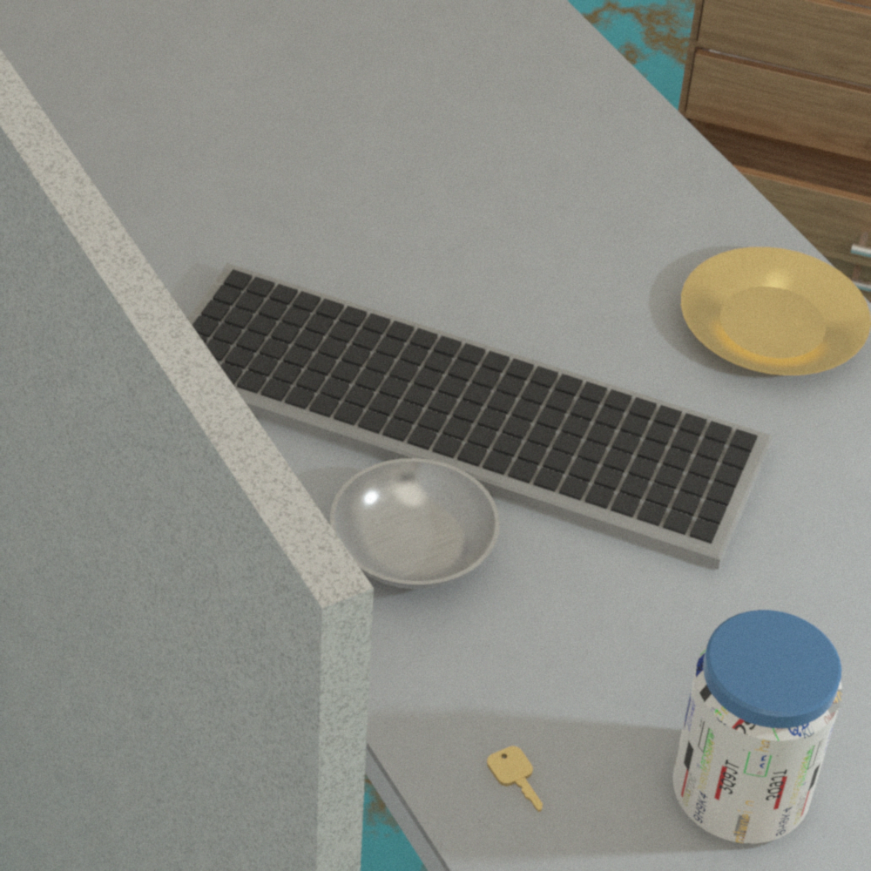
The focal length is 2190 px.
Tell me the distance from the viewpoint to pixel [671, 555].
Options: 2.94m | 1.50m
1.50m
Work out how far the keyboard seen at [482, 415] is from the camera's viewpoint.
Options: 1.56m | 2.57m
1.56m
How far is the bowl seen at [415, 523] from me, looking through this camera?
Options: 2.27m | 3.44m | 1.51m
1.51m
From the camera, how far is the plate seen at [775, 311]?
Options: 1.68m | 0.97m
1.68m
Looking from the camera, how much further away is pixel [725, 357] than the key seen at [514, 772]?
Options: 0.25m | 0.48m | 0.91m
0.25m
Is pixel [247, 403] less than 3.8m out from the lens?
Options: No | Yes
Yes
